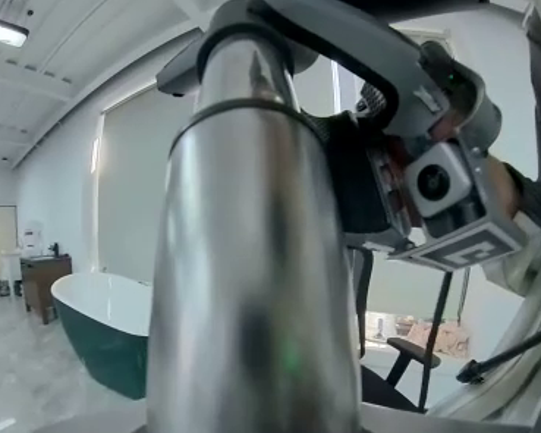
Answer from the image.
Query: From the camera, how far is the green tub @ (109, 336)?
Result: around 0.86 m
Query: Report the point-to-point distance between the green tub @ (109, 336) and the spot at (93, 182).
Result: around 2.16 m
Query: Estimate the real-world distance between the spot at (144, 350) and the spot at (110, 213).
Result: around 1.89 m
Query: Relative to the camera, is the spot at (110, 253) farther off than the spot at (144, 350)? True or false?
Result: true
